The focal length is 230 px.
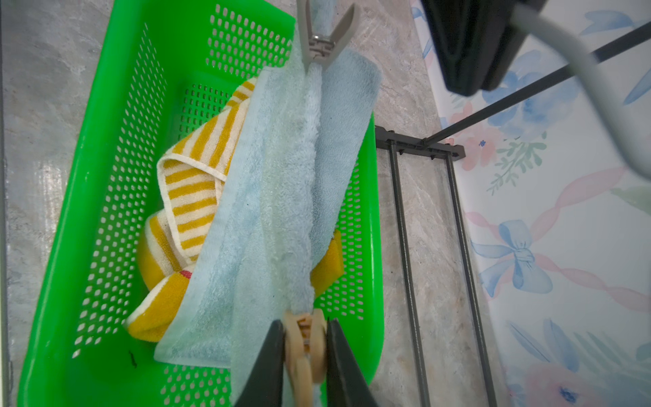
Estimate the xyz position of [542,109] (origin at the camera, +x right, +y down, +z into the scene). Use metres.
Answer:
(0.445, -0.169, 0.438)

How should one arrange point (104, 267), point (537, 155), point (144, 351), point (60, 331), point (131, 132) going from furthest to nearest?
point (537, 155) → point (144, 351) → point (131, 132) → point (104, 267) → point (60, 331)

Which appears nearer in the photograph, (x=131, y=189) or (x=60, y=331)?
(x=60, y=331)

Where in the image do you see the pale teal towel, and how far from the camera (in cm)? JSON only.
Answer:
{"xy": [281, 182], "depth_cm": 13.2}

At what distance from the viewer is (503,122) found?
1.606ft

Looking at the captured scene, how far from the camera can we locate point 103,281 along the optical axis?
6.52 inches

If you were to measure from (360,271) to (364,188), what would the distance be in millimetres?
91

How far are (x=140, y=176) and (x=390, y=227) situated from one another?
368 millimetres

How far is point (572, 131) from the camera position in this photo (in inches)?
16.13

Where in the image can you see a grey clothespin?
(320, 38)

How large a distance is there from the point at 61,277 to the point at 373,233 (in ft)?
0.821

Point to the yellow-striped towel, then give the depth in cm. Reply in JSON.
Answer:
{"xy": [193, 182], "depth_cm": 22.3}

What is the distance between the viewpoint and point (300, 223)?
4.80 inches

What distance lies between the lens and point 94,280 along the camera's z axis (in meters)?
0.156

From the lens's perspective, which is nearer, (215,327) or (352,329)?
(215,327)

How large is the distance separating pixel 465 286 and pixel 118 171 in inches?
23.85

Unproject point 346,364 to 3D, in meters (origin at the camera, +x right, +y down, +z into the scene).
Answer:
(0.011, 0.045, 0.069)

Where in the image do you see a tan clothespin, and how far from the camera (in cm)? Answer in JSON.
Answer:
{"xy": [303, 355], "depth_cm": 7.8}

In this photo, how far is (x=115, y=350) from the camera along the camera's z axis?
183 mm

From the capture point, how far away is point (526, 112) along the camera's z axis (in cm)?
45.7

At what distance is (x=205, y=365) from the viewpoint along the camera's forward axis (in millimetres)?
221
